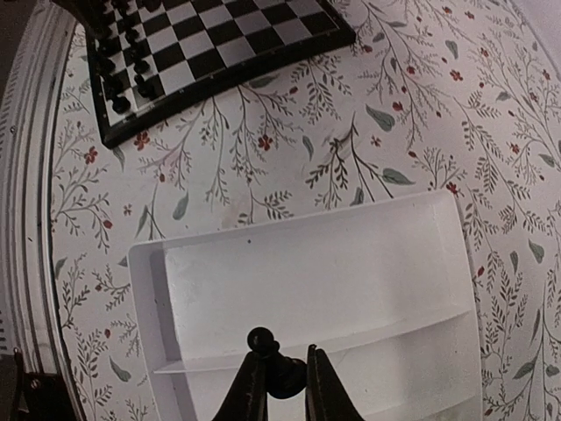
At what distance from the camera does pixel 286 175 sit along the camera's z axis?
25.7 cm

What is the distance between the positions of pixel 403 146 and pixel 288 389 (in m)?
0.242

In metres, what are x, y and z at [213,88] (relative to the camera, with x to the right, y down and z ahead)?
(-0.065, -0.115, 0.266)

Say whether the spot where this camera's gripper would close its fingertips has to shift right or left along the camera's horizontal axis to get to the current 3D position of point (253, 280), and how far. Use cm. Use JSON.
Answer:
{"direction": "left", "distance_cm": 2.4}

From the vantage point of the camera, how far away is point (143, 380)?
22.0 centimetres

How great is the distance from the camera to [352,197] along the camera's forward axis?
0.252 m

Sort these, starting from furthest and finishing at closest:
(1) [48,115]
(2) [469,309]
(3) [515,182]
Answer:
(1) [48,115]
(3) [515,182]
(2) [469,309]

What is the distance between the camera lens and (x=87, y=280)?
0.239 meters

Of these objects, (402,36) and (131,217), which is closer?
(131,217)

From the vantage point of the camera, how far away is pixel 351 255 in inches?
9.48

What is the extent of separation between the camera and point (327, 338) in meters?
0.227

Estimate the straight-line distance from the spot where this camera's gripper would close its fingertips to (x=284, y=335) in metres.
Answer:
0.144

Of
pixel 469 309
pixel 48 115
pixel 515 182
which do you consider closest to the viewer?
pixel 469 309

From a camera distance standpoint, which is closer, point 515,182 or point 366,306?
point 366,306

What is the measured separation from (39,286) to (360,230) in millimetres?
328

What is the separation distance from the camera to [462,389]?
0.194 m

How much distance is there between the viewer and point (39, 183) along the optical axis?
10.24 inches

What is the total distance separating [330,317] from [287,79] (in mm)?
225

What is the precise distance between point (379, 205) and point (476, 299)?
13.5 centimetres

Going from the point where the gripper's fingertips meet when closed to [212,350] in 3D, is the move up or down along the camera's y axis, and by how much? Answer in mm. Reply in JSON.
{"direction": "down", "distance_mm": 66}

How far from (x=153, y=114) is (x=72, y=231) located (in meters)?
0.143

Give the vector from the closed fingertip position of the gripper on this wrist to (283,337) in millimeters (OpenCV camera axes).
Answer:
(0, 52, 134)

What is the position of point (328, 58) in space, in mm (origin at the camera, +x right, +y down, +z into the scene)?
(49, -157, 283)

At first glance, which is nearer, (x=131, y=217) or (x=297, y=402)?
(x=297, y=402)

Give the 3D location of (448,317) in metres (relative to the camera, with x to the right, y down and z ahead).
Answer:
(0.140, 0.091, 0.212)

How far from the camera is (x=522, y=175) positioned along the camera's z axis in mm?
255

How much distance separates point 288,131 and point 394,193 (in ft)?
0.363
